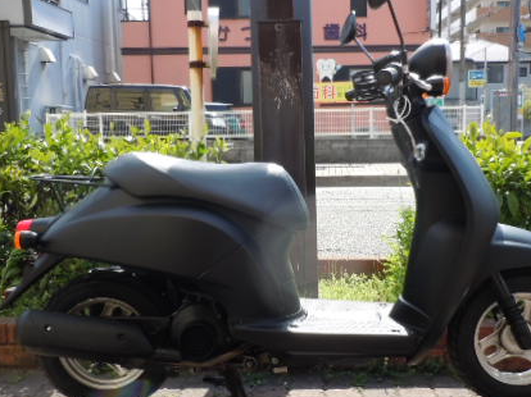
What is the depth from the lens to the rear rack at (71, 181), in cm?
189.0
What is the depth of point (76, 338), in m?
1.742
